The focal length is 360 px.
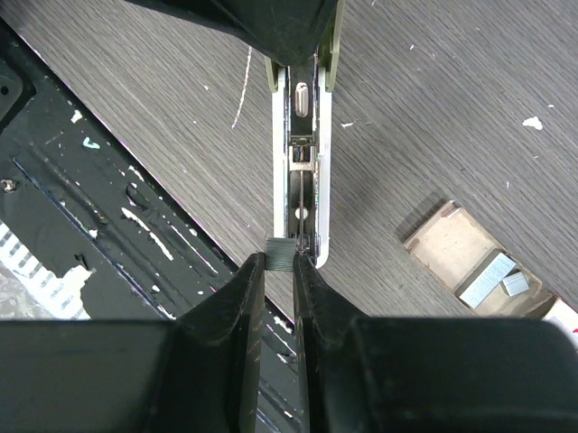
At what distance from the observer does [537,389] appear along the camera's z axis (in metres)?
0.03

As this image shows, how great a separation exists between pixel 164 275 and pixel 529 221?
0.774 ft

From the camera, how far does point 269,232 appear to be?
0.23 meters

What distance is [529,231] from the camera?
21.1 centimetres

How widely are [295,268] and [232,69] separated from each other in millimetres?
153

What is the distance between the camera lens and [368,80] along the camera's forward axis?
0.700ft

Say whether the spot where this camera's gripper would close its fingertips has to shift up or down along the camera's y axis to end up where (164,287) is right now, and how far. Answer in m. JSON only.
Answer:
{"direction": "down", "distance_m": 0.029}

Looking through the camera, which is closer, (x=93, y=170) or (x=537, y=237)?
(x=537, y=237)

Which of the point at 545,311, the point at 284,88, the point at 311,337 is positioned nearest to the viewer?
the point at 311,337

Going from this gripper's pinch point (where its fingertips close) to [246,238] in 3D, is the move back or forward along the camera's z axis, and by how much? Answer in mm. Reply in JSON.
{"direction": "forward", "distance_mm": 87}

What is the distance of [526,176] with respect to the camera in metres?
0.21

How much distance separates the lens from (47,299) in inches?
10.20

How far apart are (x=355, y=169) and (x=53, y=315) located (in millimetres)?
241

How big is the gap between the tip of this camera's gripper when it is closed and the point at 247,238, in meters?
0.09

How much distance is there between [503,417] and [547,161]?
22.8 cm

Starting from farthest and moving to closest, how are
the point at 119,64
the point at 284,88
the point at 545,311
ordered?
the point at 119,64
the point at 545,311
the point at 284,88

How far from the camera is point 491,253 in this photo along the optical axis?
214 mm

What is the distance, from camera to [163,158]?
23.7 cm

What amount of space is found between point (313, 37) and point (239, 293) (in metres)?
0.08

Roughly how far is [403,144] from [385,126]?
16mm

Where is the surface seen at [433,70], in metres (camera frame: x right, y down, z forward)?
(0.088, -0.088, 0.207)

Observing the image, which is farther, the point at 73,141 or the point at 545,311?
the point at 73,141

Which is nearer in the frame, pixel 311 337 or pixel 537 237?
pixel 311 337

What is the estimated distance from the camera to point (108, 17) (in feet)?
0.76

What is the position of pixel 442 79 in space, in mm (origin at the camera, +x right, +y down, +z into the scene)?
(93, -83, 207)

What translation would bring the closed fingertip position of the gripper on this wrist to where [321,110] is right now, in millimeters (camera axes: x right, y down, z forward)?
(19, -69, 14)

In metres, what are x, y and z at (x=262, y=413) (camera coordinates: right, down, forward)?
(-0.015, 0.136, 0.249)
